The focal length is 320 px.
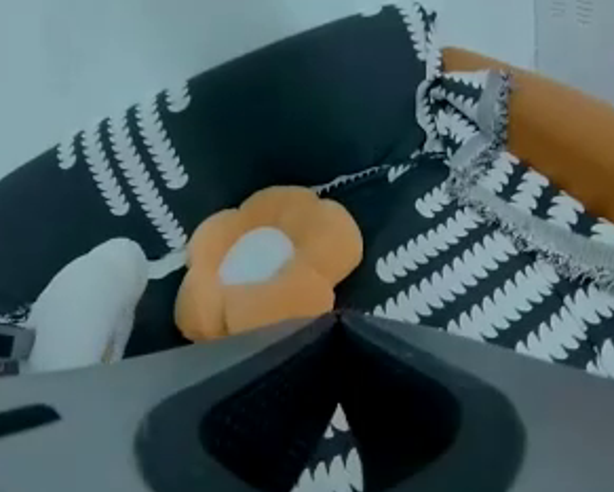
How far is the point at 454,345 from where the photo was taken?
8.9cm

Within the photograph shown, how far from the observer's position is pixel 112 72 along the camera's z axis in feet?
1.622

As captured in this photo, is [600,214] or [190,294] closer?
[600,214]

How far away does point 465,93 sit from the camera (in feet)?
1.340

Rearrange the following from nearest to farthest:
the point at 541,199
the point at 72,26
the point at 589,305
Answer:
the point at 589,305
the point at 541,199
the point at 72,26

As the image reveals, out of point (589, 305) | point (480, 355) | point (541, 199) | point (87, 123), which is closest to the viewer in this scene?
point (480, 355)

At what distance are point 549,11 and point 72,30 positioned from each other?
1007 millimetres

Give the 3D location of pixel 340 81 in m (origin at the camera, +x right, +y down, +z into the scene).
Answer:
(0.055, -0.283, 0.498)

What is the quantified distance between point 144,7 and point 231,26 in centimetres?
16.0

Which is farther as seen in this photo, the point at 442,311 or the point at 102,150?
the point at 102,150

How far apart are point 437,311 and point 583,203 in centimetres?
22.2

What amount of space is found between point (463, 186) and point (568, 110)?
18.5 cm

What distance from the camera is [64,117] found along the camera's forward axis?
1.743 feet

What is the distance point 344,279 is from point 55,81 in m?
0.638

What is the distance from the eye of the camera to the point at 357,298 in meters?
0.420

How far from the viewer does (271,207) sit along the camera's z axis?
53.4 cm

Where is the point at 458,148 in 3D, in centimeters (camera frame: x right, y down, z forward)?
(24.7, -15.0, 46.2)

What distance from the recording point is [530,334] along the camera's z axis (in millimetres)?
305

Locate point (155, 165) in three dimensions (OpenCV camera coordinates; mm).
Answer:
(-280, -134, 548)

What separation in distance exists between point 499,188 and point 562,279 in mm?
163

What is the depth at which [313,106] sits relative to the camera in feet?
1.694

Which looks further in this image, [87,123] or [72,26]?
[87,123]

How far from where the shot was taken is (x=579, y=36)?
1.408 feet
